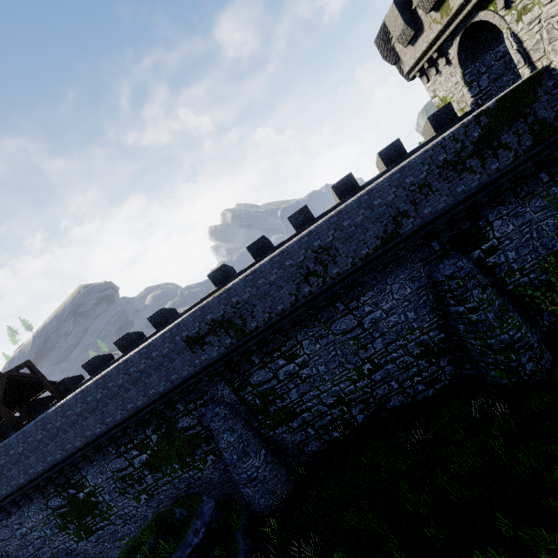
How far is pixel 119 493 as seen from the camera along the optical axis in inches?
640

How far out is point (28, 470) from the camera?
15.6 metres

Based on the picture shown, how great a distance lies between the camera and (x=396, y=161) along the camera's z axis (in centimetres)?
1526

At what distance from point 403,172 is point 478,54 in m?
8.33

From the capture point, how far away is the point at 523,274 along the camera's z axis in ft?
41.1

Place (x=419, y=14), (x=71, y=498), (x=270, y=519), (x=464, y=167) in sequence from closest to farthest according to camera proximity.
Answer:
(x=464, y=167) → (x=270, y=519) → (x=419, y=14) → (x=71, y=498)

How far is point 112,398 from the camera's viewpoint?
47.0ft

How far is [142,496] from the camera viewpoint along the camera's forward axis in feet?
53.3

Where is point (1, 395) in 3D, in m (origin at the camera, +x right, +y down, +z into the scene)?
(-16.13, 6.76, 16.20)

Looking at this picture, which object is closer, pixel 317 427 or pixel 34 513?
pixel 317 427

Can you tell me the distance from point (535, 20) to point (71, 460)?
94.0 feet

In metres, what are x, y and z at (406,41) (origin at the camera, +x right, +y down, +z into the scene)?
(6.76, -12.58, 14.77)

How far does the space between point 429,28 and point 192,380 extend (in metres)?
20.7

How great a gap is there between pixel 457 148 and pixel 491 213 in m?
3.26

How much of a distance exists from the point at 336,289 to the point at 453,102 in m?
12.9

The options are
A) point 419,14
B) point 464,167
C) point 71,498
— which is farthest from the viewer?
point 71,498

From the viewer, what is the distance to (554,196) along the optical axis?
38.5 feet

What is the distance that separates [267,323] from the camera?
1305 centimetres

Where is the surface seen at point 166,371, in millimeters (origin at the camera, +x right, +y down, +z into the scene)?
(-5562, 4610, 13852)

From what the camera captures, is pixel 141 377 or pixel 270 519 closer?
pixel 270 519

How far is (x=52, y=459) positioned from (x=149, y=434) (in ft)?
18.1

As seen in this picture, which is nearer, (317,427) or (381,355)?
(381,355)

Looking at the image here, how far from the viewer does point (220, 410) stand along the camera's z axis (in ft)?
47.0
